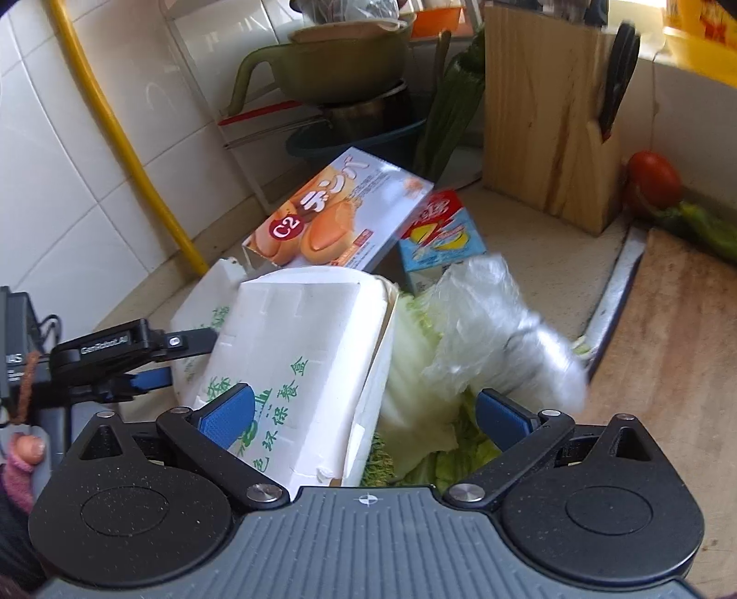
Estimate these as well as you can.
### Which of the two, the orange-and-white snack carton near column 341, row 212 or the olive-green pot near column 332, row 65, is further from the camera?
the olive-green pot

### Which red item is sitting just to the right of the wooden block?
A tomato

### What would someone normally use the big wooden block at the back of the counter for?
Storing kitchen knives

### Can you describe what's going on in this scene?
A two-fingered gripper with blue pads is poised over a cluttered kitchen counter. In front of it are a white package with green Chinese writing, leafy greens, a clear plastic bag and a couple of colourful cartons. Pots, a wooden block and a wooden board sit around them, with white tiles and a yellow hose on the wall at the left.

